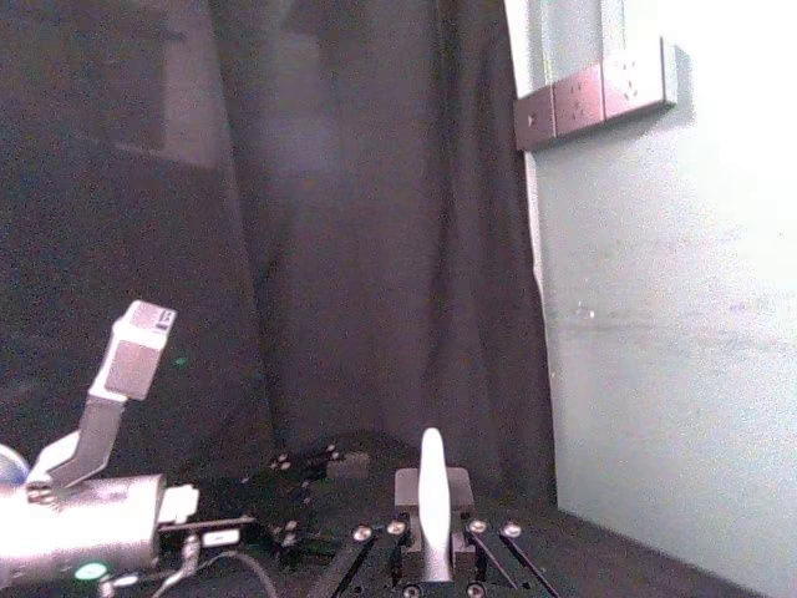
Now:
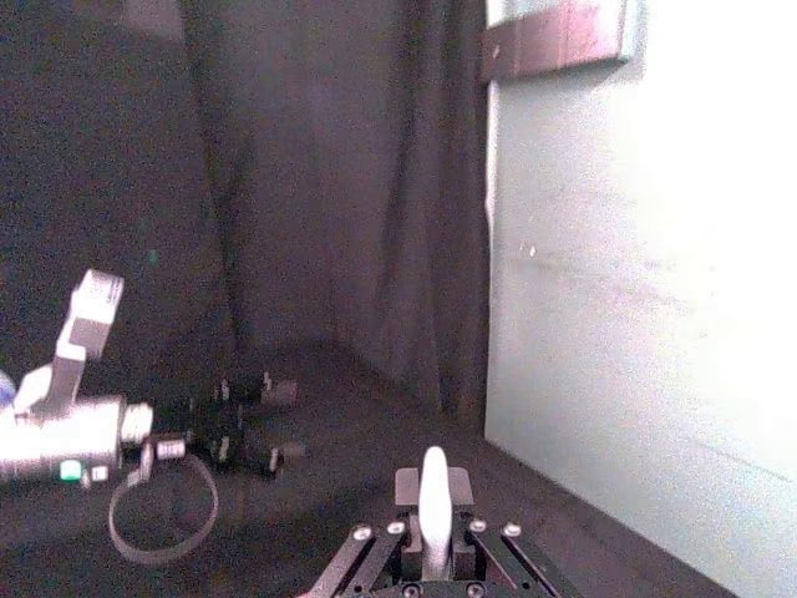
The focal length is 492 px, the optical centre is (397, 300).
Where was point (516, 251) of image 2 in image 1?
[572, 316]
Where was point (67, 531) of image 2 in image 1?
out of view
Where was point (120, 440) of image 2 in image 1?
[157, 529]
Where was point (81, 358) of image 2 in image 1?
[121, 402]
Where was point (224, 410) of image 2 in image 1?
[285, 490]
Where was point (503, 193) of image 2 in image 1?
[551, 257]
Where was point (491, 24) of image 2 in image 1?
[521, 97]
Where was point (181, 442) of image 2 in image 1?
[234, 530]
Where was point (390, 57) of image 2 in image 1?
[425, 132]
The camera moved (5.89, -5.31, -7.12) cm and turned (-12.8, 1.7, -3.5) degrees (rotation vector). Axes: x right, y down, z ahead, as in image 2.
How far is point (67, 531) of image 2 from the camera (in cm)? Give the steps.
In image 1: out of view, so can't triangulate
Depth ≈ 47.3 cm
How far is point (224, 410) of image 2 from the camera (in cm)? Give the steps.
In image 1: (285, 490)
Lens distortion: small
With the camera's turn undone = (285, 490) rotated by (12.8, -1.7, 3.5) degrees = (269, 366)
Parallax in x = 269 − 224 = 45 px
Pixels from centre = 269 − 397 = -128 px
Depth = (focal length × move right − pixels from centre × move ahead) / parallax = (492 × 5.89 − (-128) × (-7.12)) / 45 = (2897.88 − 911.36) / 45 = 1986.52 / 45 = 44.1 cm
